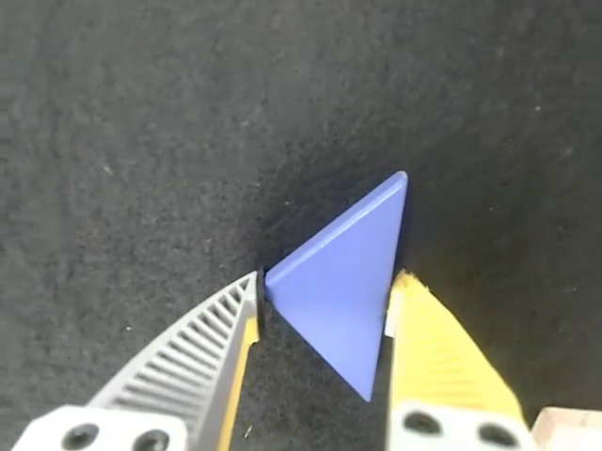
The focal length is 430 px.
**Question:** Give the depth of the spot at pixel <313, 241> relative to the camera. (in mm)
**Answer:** 117 mm, roughly.

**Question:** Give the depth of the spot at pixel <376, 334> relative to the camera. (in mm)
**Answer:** Estimated at 122 mm.

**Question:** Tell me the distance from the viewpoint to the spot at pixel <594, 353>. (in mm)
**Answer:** 136 mm.

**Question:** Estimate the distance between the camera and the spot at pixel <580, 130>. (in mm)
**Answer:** Looks like 110 mm.

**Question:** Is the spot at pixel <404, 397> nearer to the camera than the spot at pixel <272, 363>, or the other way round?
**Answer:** The spot at pixel <404, 397> sits closer.

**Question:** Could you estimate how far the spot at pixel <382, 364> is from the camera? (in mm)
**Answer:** Close to 132 mm.

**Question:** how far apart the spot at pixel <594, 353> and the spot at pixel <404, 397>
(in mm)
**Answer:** Close to 94 mm.

